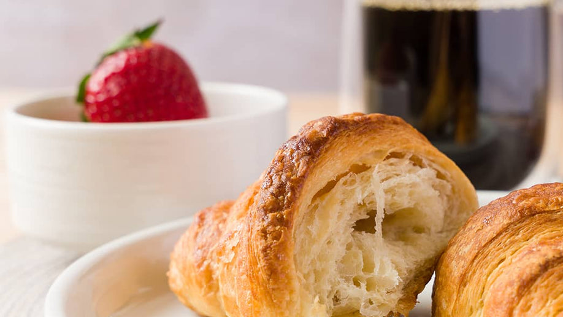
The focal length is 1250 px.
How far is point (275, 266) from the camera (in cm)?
33.5
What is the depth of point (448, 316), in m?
0.34
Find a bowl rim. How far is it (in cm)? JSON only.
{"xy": [239, 88], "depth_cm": 52.3}
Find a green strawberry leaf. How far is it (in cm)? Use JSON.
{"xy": [131, 40], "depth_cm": 49.2}
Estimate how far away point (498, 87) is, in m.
0.50
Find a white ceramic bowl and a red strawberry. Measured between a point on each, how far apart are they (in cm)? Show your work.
White ceramic bowl: at (133, 164), depth: about 44.0 cm
Red strawberry: at (140, 83), depth: about 47.3 cm
Difference across the image: about 3.2 cm
Depth difference = 47.3 - 44.0 = 3.3 cm
Total distance = sqrt(difference across the image^2 + depth difference^2) = sqrt(3.2^2 + 3.3^2) = 4.6 cm
